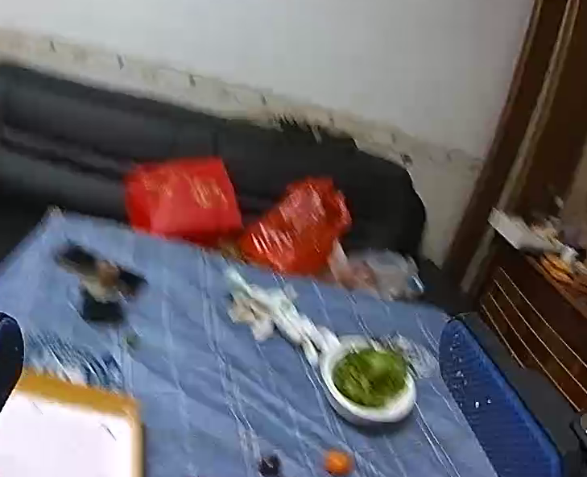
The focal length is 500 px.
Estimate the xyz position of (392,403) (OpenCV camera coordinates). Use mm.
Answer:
(151, 248, 706)

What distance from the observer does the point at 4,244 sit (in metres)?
1.346

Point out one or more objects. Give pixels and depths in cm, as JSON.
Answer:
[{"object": "dark holder", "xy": [102, 278], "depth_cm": 68.6}, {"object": "black sofa", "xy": [74, 145], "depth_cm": 158.8}]

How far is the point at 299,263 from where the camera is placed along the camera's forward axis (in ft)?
4.702

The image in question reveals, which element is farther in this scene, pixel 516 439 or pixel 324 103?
pixel 324 103

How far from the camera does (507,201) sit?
1.772m

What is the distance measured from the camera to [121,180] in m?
1.607

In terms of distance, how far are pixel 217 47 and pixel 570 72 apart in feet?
4.444

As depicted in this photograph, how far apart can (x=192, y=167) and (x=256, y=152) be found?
0.298 m

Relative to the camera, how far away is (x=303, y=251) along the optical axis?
56.46 inches

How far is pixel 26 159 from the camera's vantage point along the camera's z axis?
59.67 inches

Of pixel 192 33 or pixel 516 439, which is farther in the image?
pixel 192 33

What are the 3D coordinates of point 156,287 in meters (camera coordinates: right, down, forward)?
(-0.235, 0.088, 0.837)

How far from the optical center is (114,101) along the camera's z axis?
165.2 cm

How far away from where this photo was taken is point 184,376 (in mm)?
665

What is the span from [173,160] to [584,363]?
1.466 meters

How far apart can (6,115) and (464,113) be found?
1.886 m
